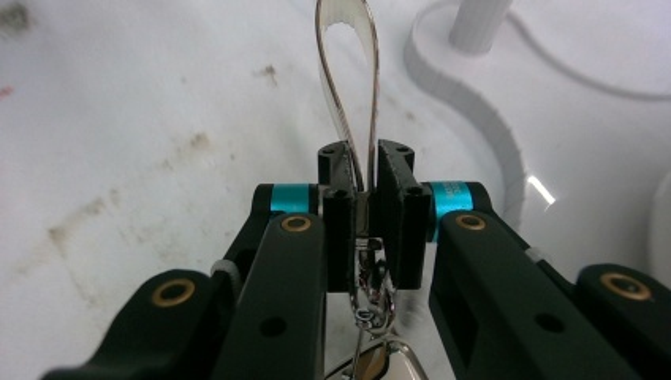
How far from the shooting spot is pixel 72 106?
0.17 meters

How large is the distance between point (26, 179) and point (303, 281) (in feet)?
0.54

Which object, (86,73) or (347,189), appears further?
(86,73)

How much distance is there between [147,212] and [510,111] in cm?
16.1

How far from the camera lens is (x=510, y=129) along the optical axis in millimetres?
144

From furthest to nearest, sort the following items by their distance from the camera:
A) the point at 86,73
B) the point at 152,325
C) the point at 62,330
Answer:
the point at 86,73, the point at 62,330, the point at 152,325

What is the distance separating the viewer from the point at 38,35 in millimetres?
192

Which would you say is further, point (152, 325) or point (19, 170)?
point (19, 170)

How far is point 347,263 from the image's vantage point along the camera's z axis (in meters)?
0.09

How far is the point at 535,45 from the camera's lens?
168 millimetres

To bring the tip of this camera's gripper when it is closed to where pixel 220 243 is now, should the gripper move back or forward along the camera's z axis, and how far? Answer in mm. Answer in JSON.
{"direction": "forward", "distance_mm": 27}

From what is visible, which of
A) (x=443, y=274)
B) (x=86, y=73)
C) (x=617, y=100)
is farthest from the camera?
(x=86, y=73)

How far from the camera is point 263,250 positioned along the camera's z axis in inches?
2.63

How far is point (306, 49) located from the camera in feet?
0.60

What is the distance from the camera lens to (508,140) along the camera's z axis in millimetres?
145

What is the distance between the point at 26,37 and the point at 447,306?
0.25 metres

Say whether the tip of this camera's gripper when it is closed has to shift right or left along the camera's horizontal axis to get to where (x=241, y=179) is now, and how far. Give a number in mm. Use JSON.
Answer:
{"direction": "left", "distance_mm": 50}

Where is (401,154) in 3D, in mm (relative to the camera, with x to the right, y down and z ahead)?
(21, -11, 108)

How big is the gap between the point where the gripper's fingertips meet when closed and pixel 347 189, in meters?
0.03

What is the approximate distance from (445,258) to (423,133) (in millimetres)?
95

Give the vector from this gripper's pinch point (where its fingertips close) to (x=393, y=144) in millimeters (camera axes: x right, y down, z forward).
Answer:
(11, -22, 5)

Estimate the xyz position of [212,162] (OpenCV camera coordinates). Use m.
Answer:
(-0.055, -0.012, 0.155)

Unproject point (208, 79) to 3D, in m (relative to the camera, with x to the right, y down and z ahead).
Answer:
(-0.065, -0.056, 0.175)

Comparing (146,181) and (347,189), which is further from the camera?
(146,181)

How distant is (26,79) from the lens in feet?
0.58

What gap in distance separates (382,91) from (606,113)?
98 millimetres

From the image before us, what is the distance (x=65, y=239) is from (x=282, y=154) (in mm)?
96
